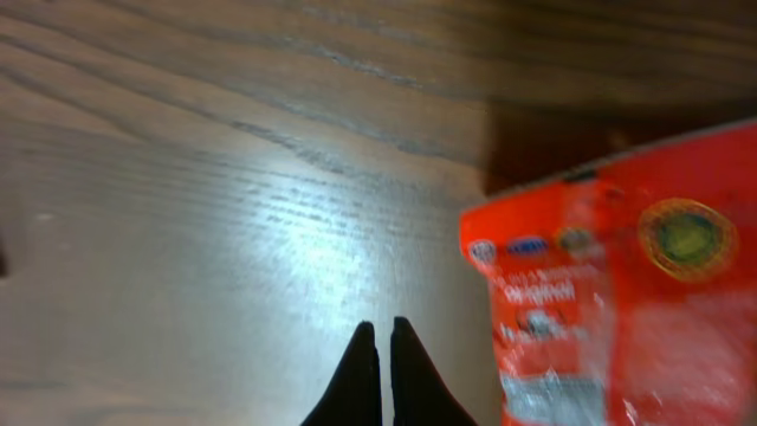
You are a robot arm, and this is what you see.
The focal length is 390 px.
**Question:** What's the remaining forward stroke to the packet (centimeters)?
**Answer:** 5.0

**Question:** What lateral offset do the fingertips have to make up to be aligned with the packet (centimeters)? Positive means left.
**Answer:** -8.6

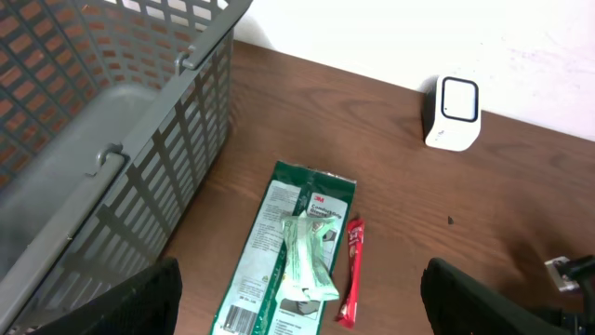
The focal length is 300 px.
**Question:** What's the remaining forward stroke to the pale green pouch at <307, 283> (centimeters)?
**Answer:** 21.4

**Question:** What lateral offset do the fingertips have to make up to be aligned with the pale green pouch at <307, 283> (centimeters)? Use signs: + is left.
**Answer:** -1.1

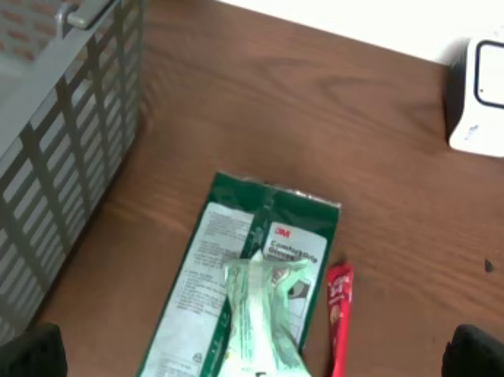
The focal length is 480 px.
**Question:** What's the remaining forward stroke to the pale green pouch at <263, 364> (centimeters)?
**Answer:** 21.4

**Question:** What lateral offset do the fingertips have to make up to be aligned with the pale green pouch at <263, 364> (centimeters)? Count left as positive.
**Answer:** -1.1

